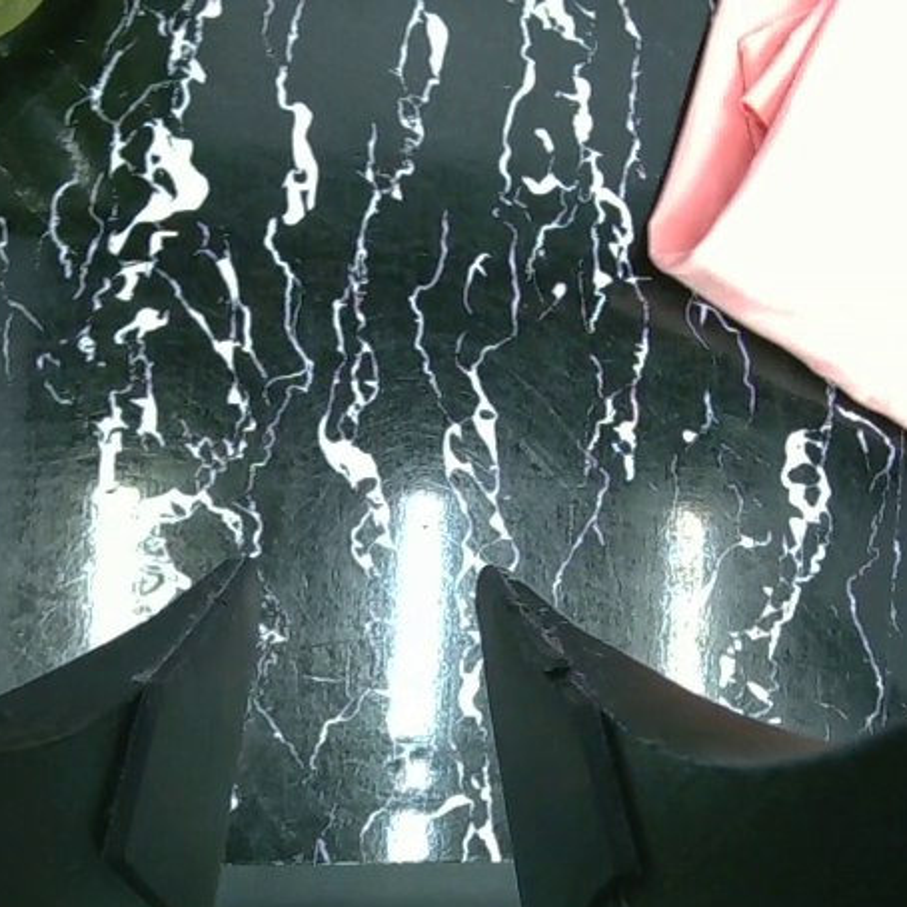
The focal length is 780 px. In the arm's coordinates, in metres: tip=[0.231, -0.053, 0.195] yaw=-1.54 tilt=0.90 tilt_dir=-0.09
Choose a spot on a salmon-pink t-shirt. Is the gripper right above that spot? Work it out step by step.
Salmon-pink t-shirt: at (856, 200)
Going straight down, the gripper lands at: (306, 543)
Error right in the image ≈ 0.228 m
Error up in the image ≈ 0.148 m
Image right, in the arm's axes = (cos(yaw), sin(yaw)) = (cos(-1.54), sin(-1.54)) = (0.031, -1.000)
Image up, in the arm's axes = (-sin(yaw), cos(yaw)) = (1.000, 0.031)
Move = error right × image right + error up × image up = 0.228 × (0.031, -1.000) + 0.148 × (1.000, 0.031) = (0.155, -0.223) m
Goal = tip + move = (0.231, -0.053) + (0.155, -0.223) = (0.386, -0.276) m
Length of the move = √(0.155² + (-0.223)²) = 0.272 m
Lined up (within 0.02 m)? 0.272 ≥ 0.02, so no
